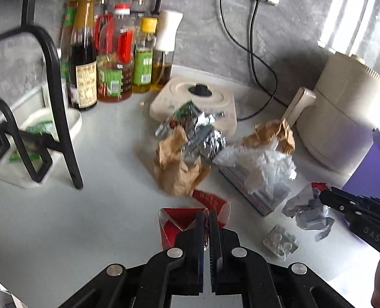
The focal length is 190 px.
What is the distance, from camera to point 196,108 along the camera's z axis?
280 mm

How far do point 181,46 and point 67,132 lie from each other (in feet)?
1.355

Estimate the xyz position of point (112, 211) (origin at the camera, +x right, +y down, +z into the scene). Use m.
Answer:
(-0.094, 0.068, 0.213)

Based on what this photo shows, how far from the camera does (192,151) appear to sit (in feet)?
0.952

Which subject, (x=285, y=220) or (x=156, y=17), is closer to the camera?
(x=285, y=220)

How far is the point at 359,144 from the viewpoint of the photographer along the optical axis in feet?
0.976

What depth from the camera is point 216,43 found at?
0.451 meters

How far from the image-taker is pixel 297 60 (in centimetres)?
43.1

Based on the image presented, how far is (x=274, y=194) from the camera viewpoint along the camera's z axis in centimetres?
25.0

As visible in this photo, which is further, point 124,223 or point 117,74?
point 117,74

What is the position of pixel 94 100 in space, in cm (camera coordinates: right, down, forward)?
(-20.2, -11.5, 36.4)

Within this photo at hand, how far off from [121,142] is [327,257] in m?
0.376

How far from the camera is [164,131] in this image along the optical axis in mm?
310

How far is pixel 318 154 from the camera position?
369 millimetres

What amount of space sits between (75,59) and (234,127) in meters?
0.333

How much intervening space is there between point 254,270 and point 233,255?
15 millimetres

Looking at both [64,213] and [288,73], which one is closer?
[64,213]
